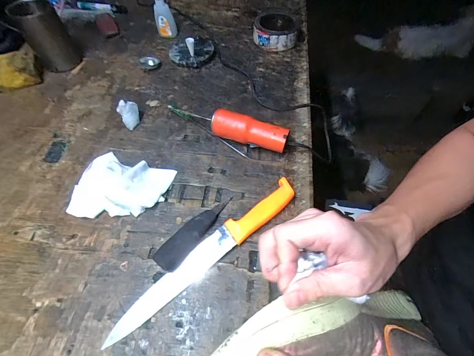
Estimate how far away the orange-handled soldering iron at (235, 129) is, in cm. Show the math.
Opposite edges: (167, 106), (287, 142)
True span across the line of sight: about 21.2 cm
Span in pixels = sqrt((287 - 167)^2 + (142 - 106)^2) = 125 px
Focal length: about 250 px
Distance = focal length * true span / span in pixels = 250 * 21.2 / 125 = 42.4 cm
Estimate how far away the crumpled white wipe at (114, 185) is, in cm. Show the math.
Opposite edges: (75, 185), (171, 185)
True span across the line of sight: about 14.2 cm
Span in pixels = 171 - 75 = 96 px
Distance = focal length * true span / span in pixels = 250 * 14.2 / 96 = 37.0 cm
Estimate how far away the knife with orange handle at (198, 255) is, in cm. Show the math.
Opposite edges: (101, 348), (293, 188)
True span across the line of sight: about 32.7 cm
Span in pixels = sqrt((293 - 101)^2 + (348 - 188)^2) = 250 px
Distance = focal length * true span / span in pixels = 250 * 32.7 / 250 = 32.7 cm
